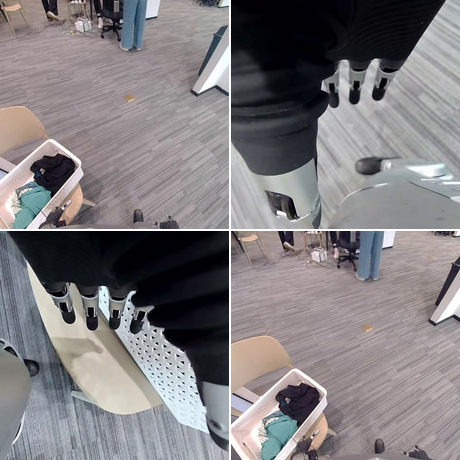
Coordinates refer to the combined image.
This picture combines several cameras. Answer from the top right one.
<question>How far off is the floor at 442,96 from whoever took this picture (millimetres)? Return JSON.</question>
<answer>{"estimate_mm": 514}</answer>
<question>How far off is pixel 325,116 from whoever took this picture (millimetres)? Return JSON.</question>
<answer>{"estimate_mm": 622}</answer>
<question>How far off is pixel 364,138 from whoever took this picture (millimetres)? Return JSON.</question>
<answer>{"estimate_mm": 544}</answer>
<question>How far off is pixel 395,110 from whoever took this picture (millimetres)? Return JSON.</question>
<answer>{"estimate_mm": 544}</answer>
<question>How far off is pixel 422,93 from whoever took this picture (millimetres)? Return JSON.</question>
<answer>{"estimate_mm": 536}</answer>
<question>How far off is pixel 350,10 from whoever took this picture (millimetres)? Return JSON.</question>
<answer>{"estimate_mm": 48}</answer>
